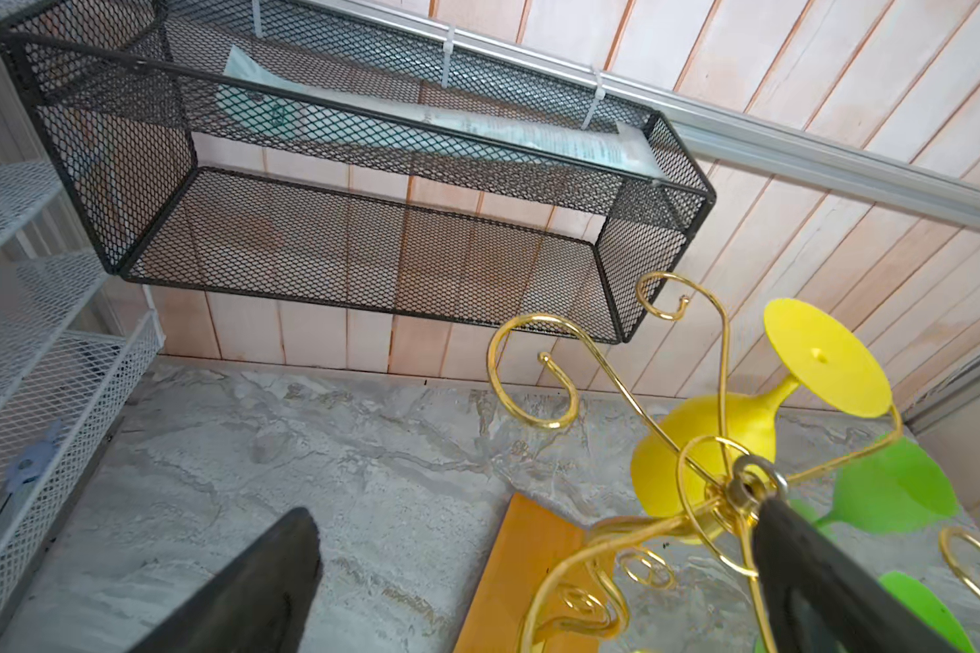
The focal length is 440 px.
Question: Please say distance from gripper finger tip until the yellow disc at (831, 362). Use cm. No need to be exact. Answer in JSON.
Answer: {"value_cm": 21}

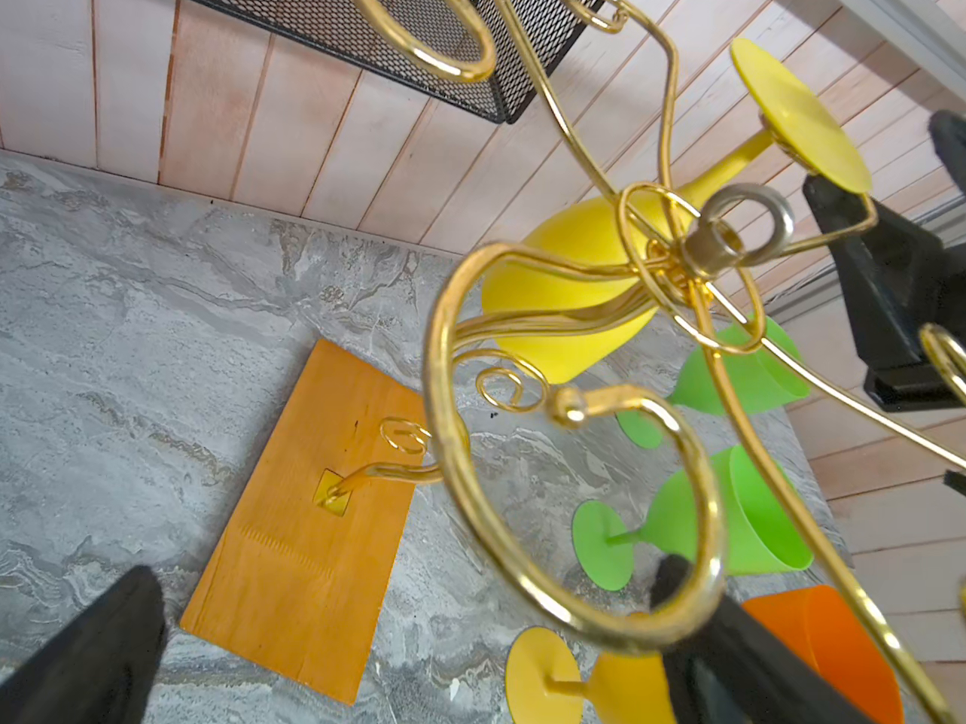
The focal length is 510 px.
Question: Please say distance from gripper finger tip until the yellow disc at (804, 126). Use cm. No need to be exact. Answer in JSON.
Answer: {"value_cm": 21}

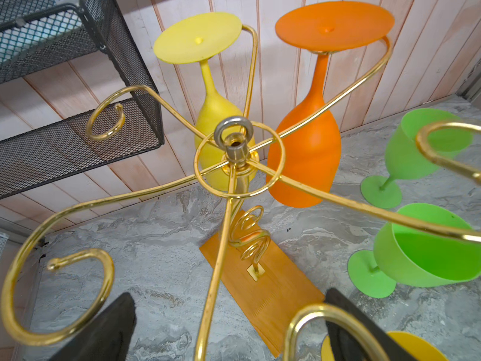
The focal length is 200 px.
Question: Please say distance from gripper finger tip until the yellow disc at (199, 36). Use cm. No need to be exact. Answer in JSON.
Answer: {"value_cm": 17}

